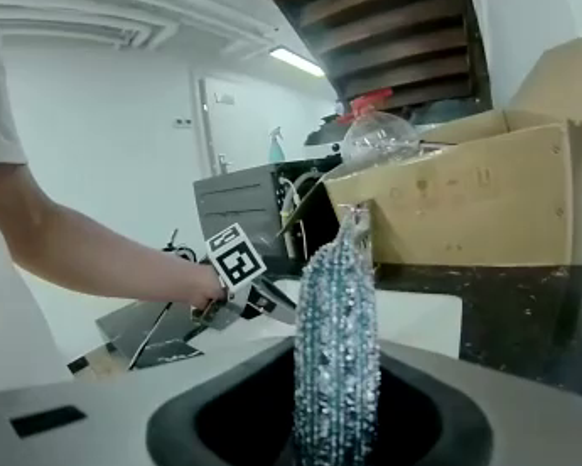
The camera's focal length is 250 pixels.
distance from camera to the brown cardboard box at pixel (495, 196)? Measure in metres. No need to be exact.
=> 0.4 m or so.
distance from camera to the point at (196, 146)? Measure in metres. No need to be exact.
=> 2.6 m or so.
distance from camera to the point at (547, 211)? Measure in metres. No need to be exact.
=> 0.3 m or so.
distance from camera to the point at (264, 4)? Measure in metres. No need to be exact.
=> 1.9 m or so.
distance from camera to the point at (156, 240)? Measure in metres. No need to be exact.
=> 2.3 m or so.
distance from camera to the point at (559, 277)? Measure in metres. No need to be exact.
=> 0.3 m or so.
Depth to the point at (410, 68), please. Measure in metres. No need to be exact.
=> 1.8 m from the camera.
